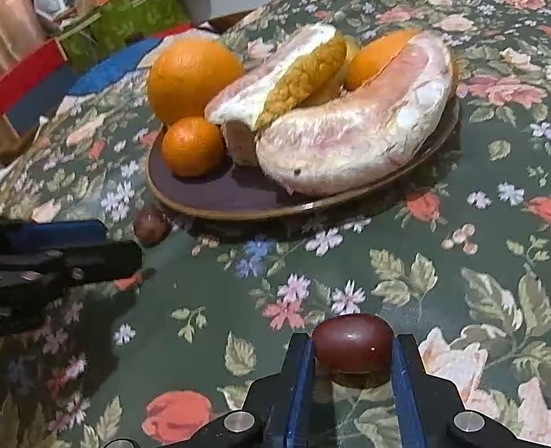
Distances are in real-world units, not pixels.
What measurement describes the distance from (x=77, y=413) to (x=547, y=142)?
0.865 ft

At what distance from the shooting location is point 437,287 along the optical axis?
0.14m

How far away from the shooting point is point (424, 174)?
18.0 centimetres

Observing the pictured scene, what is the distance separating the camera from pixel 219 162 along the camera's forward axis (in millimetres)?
237

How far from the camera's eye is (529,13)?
32.5 cm

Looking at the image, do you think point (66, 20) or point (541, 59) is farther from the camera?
point (66, 20)

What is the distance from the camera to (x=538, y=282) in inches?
4.88

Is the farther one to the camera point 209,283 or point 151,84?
point 151,84

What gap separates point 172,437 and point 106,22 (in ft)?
5.21

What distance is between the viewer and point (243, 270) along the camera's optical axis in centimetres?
17.1

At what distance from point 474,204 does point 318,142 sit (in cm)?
7.4

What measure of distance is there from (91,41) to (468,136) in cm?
165.5

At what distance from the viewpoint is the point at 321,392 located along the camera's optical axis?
123mm

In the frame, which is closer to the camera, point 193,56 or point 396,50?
point 396,50

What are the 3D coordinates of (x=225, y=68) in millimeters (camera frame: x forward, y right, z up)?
(227, -33, 94)

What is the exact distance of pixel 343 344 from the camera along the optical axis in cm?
11.3

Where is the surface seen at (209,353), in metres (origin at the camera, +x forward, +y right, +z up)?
(0.145, -0.026, -0.048)

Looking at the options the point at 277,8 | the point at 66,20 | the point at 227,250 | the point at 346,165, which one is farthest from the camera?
the point at 66,20

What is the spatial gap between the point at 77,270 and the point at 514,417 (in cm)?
17.2

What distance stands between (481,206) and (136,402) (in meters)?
0.16

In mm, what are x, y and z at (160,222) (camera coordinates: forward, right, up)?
(206, -62, 2)

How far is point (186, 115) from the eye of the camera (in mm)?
232

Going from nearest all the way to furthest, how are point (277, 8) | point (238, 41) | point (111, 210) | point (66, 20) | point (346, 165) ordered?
point (346, 165), point (111, 210), point (238, 41), point (277, 8), point (66, 20)
